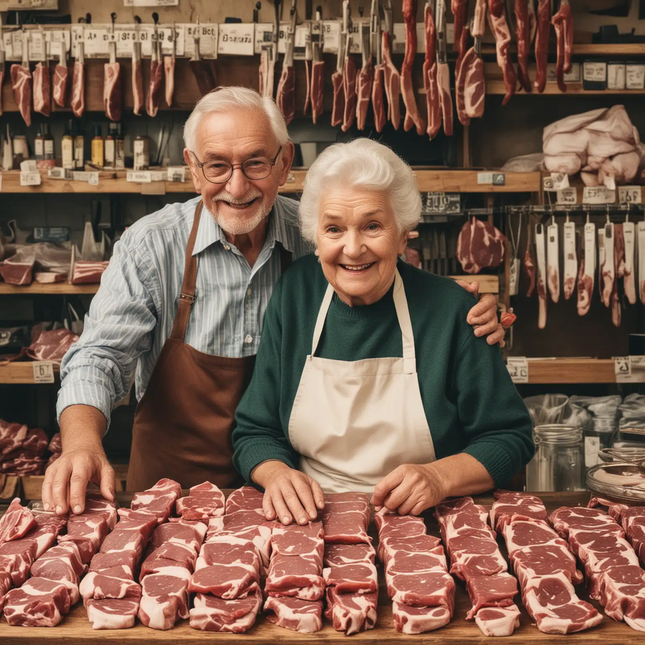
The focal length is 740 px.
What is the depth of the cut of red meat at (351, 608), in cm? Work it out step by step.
Opposite edges: (325, 612), (376, 612)
Actual size ≈ 11.0 cm
Apparent size = 376 - 325 = 51 px
Depth = focal length · actual size / apparent size = 740 · 11.0 / 51 = 159.6 cm
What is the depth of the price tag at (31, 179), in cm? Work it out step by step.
Opposite edges: (19, 178), (41, 178)
Actual size ≈ 12.9 cm
Apparent size = 41 - 19 = 22 px
Depth = focal length · actual size / apparent size = 740 · 12.9 / 22 = 433.9 cm
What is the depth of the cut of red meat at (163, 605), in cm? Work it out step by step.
Opposite edges: (163, 574), (163, 630)
Actual size ≈ 12.0 cm
Apparent size = 630 - 574 = 56 px
Depth = focal length · actual size / apparent size = 740 · 12.0 / 56 = 158.6 cm
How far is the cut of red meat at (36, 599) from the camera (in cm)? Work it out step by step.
Opposite edges: (5, 603), (70, 603)
Actual size ≈ 14.0 cm
Apparent size = 70 - 5 = 65 px
Depth = focal length · actual size / apparent size = 740 · 14.0 / 65 = 159.4 cm
